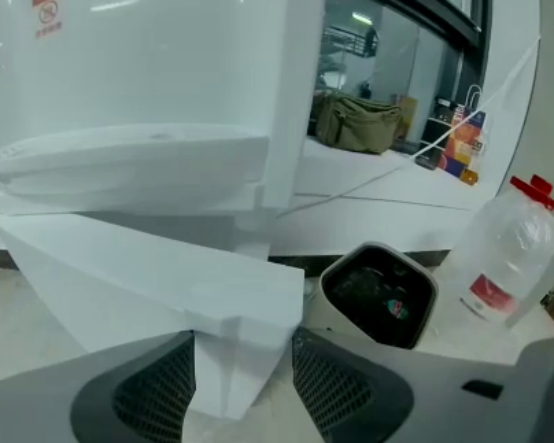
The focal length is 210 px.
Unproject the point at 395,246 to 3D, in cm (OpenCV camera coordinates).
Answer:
(41.4, 8.3, 68.7)

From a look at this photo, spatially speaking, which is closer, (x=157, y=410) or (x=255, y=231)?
(x=157, y=410)

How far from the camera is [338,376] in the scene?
0.07 metres

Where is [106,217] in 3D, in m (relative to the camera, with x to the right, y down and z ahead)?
(-0.139, -0.004, 0.135)

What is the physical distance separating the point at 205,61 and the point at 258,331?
6.87 inches

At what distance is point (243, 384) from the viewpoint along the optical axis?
0.396ft

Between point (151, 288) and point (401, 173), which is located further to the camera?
point (401, 173)

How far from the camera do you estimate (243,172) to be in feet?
0.46

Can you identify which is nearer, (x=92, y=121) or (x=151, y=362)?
(x=151, y=362)

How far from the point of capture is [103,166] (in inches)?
3.70

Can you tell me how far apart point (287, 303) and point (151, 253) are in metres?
0.09

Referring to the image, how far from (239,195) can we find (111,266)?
0.327 feet

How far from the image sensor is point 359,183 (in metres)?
0.53

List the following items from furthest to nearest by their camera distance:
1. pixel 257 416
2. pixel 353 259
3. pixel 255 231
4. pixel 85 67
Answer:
pixel 353 259
pixel 257 416
pixel 255 231
pixel 85 67

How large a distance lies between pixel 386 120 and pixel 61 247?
734 millimetres

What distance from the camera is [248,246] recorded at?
0.23 m

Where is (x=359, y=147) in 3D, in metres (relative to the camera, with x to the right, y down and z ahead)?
(0.246, -0.215, 0.585)

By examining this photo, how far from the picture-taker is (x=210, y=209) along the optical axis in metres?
0.15

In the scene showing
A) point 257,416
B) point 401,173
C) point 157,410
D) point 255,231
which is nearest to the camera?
point 157,410

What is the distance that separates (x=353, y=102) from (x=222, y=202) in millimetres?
542

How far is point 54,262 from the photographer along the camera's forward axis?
0.09m

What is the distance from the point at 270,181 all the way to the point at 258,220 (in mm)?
69

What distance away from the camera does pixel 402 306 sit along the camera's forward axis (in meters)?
0.42
